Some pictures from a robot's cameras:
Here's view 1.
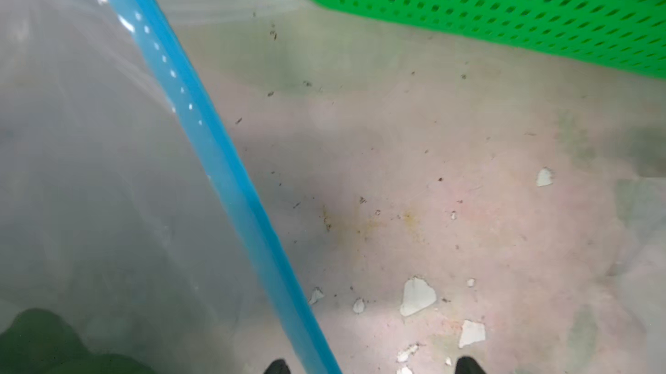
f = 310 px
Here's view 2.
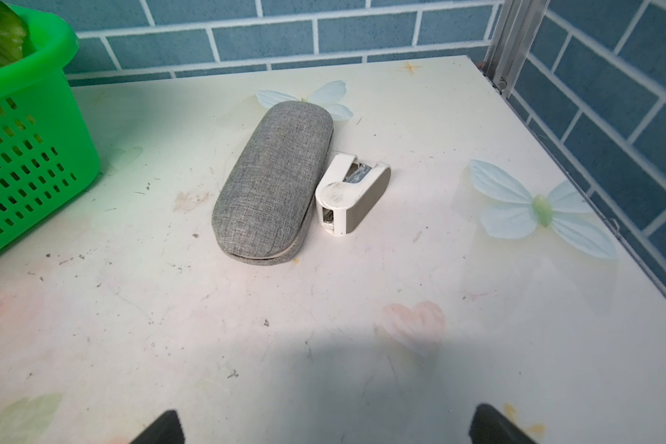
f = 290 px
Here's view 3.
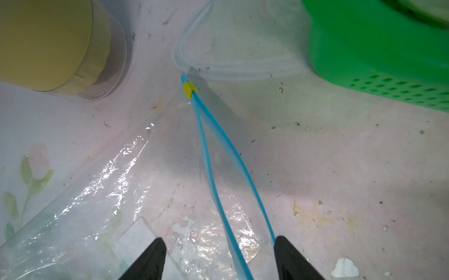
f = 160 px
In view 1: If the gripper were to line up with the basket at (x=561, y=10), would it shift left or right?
Right.
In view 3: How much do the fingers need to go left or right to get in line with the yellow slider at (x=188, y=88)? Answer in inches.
Left: 1.2in.
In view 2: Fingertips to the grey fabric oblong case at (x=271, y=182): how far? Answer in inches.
5.6in.
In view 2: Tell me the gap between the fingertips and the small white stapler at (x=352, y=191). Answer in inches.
5.5in.
